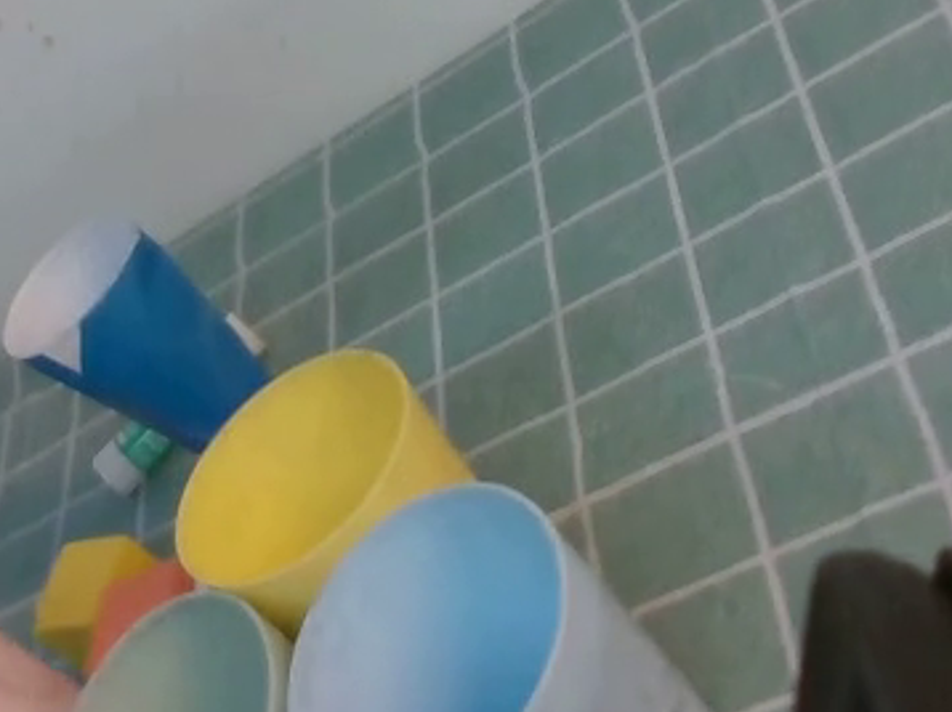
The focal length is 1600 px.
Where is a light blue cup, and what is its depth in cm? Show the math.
Location: (477, 692)
Edge pixels: (296, 661), (663, 661)
Apparent size = 663 - 296 = 367 px
Actual size ~ 8.4 cm
Distance = focal length * actual size / apparent size = 1600 * 8.4 / 367 = 36.6 cm
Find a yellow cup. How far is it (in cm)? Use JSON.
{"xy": [333, 442], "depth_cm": 46.8}
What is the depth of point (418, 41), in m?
0.671
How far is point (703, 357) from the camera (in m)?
0.474
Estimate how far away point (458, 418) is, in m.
0.530
